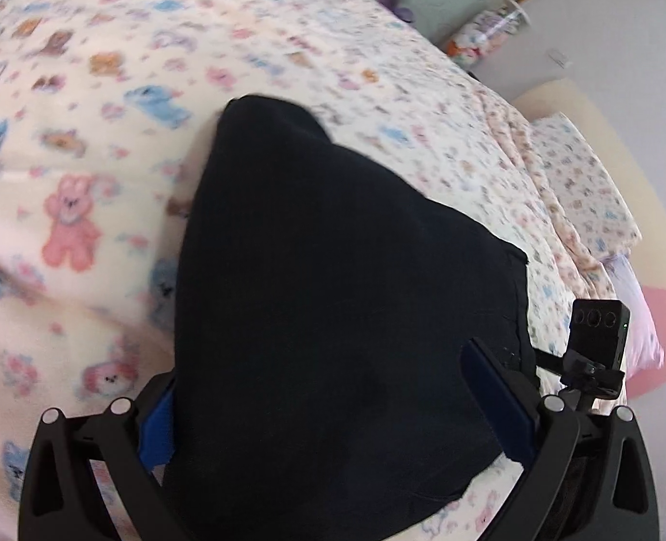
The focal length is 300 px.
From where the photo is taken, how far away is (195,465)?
0.077 meters

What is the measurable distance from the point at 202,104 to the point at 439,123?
39.5 centimetres

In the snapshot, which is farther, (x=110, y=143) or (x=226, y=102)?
(x=226, y=102)

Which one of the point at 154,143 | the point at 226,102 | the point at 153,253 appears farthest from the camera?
the point at 226,102

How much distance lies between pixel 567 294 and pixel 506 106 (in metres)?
0.850

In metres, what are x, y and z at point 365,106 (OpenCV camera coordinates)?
(0.038, -0.195, 0.313)

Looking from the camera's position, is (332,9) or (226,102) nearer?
(226,102)

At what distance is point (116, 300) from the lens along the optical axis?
100 mm

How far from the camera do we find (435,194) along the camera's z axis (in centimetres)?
31.5

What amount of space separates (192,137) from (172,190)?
0.046m

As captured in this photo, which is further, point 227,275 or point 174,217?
point 174,217

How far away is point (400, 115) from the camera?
352 mm

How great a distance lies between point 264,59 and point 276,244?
233 mm

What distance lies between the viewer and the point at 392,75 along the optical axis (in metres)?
0.449

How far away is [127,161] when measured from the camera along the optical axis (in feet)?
0.409

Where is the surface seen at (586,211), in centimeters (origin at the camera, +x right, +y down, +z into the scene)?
(90.5, -20.4, 75.3)

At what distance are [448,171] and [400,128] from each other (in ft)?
0.300

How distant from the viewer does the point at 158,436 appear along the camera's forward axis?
0.065 m

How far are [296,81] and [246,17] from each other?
0.131 metres

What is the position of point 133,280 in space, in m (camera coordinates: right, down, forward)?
(-0.085, 0.005, 0.106)

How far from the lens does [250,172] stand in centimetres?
12.4

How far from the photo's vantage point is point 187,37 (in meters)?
0.182

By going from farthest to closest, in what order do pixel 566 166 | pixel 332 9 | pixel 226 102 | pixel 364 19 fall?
1. pixel 566 166
2. pixel 364 19
3. pixel 332 9
4. pixel 226 102
